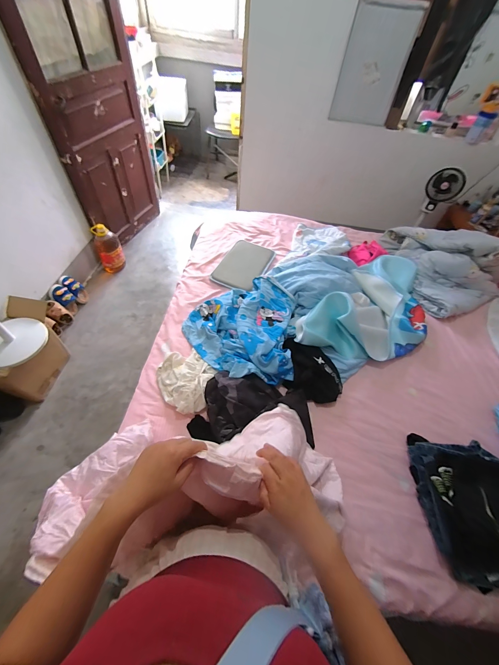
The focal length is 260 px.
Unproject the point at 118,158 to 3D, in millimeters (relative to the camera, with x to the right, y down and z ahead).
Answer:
(-981, -1304, 1974)

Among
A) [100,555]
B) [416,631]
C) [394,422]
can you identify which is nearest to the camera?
[100,555]

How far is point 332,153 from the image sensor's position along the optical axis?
213.4 centimetres

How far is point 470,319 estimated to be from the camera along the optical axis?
1.342 metres

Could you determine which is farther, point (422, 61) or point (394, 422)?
point (422, 61)

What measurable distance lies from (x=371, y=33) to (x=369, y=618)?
2.535 metres

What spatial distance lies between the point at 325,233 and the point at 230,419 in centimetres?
134.1

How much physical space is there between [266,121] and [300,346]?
188.3 cm

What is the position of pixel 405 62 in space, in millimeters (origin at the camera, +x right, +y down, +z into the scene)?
(988, -1705, 1667)

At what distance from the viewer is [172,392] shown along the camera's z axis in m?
0.900

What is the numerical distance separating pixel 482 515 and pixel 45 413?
1852 mm

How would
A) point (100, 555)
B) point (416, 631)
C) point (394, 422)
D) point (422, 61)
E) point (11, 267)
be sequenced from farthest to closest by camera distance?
point (422, 61) → point (11, 267) → point (416, 631) → point (394, 422) → point (100, 555)

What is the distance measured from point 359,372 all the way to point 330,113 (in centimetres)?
193.2

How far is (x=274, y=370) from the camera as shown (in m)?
0.936

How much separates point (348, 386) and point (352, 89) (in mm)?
2021

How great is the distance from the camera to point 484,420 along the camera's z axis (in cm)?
103.7

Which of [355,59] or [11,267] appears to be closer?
[11,267]

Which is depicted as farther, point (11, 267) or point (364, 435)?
point (11, 267)

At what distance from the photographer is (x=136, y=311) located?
76.12 inches

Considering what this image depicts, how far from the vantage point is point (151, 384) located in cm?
98.8

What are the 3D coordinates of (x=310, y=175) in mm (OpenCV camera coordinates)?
(533, -1365, 2295)

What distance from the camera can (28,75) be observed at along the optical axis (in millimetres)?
1320

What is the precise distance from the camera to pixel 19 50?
1.261 metres
